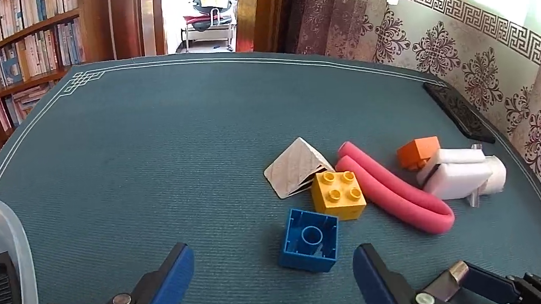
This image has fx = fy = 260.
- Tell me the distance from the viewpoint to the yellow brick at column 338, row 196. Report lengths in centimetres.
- around 17.5 centimetres
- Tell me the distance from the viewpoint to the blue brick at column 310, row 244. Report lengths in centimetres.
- around 14.8 centimetres
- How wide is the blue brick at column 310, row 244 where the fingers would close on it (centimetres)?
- around 3.2 centimetres
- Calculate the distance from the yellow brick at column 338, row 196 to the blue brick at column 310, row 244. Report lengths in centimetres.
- around 4.4 centimetres
